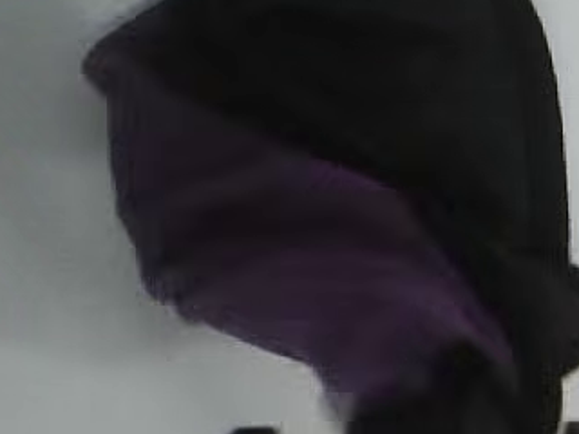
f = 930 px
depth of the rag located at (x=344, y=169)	21.3 centimetres
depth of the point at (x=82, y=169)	22.7 centimetres
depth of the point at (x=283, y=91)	21.5 centimetres
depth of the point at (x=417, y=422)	21.4 centimetres
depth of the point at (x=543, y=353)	21.0 centimetres
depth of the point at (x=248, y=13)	21.7 centimetres
